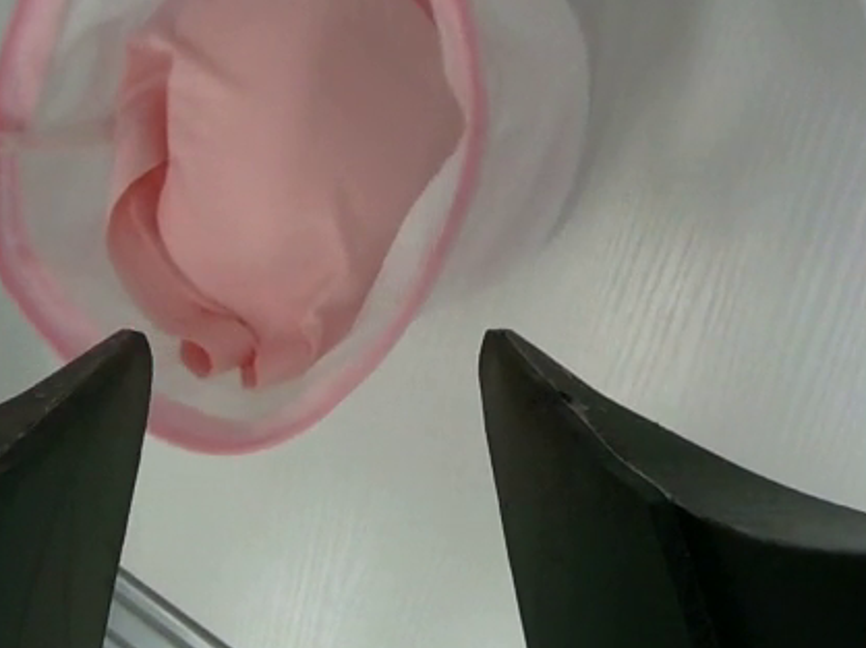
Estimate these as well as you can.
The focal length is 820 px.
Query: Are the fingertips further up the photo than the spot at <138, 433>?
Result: Yes.
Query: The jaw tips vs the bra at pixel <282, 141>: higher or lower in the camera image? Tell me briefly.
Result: In the camera image, the jaw tips appear lower than the bra at pixel <282, 141>.
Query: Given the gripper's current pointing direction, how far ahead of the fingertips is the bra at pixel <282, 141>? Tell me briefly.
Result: The axial distance from the jaws to the bra at pixel <282, 141> is 10.6 centimetres.
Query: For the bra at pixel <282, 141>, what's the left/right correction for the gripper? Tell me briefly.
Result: Measured left/right from the fingertips, the bra at pixel <282, 141> sits 1.2 centimetres to the left.
